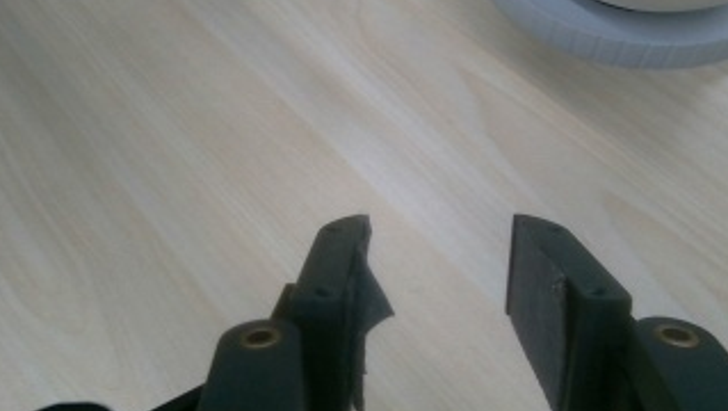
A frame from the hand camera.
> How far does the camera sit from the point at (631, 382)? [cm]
6.6 centimetres
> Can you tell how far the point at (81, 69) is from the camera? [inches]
10.0 inches
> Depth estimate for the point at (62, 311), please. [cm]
20.9 centimetres
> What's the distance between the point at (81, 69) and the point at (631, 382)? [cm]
27.4 centimetres
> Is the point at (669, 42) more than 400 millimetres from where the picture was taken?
no
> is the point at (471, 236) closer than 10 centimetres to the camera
no
